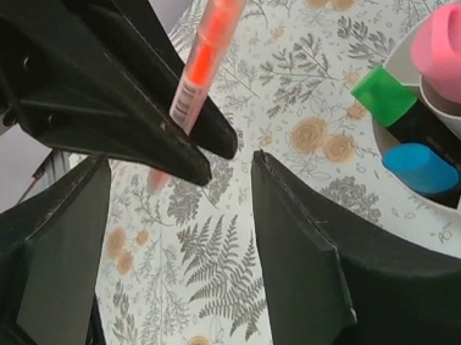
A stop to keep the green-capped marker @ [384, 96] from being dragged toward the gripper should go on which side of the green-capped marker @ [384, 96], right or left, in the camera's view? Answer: left
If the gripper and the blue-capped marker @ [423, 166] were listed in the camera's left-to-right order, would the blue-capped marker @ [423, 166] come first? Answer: no
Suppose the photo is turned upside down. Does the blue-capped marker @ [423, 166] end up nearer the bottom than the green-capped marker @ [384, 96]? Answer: no
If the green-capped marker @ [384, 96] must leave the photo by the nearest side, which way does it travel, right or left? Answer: right
